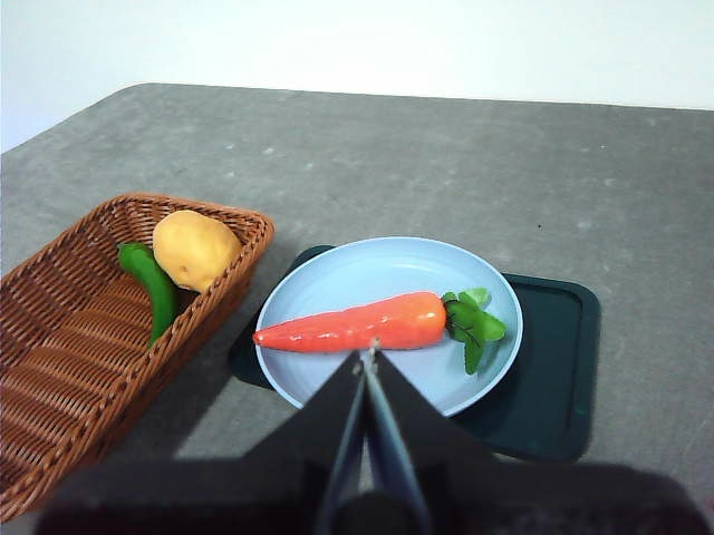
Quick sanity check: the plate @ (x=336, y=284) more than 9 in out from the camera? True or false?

true

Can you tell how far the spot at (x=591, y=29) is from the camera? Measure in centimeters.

roughly 62.1 cm

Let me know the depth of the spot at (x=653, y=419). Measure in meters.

roughly 0.325 m

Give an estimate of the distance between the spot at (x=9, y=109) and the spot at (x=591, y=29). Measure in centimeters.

roughly 96.7 cm

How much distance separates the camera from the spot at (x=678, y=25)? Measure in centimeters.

roughly 58.2 cm

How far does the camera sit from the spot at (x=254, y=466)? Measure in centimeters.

roughly 5.7 cm

